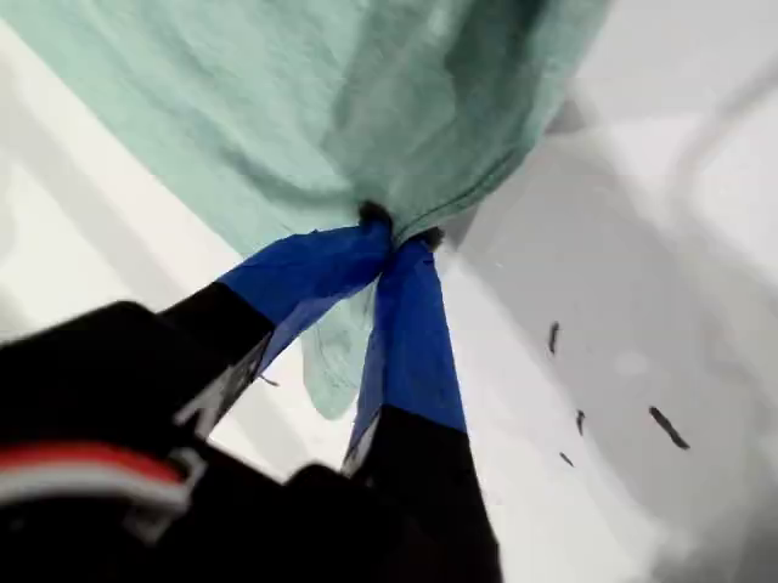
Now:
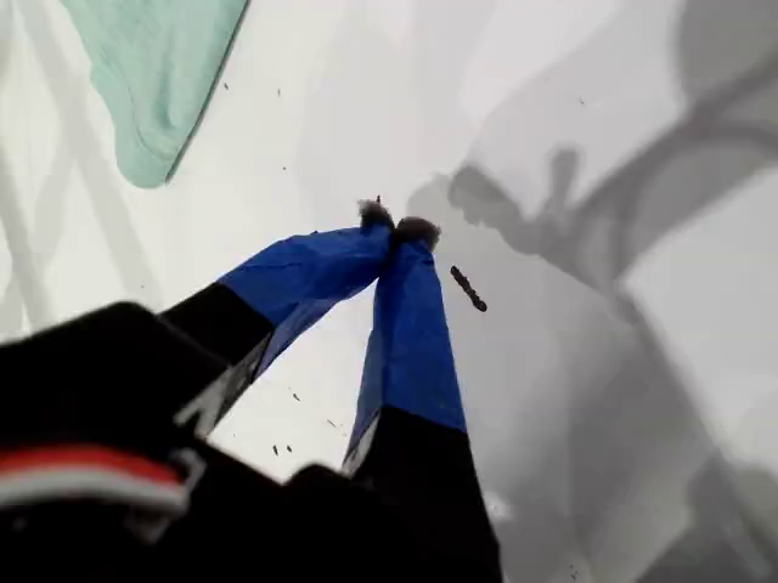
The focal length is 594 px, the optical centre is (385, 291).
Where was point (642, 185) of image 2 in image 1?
out of view
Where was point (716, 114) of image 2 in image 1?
out of view
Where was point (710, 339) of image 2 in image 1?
out of view
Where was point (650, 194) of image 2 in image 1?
out of view
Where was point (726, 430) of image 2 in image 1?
out of view
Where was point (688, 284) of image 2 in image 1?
out of view
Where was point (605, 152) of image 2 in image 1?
out of view
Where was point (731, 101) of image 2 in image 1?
out of view
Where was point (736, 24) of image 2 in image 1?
out of view
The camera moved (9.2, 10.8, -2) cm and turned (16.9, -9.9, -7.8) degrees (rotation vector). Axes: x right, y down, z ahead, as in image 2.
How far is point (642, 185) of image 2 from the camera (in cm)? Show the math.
In image 1: out of view, so can't triangulate
Estimated depth ≈ 15.7 cm
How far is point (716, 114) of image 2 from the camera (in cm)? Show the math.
In image 1: out of view, so can't triangulate
Estimated depth ≈ 14.4 cm
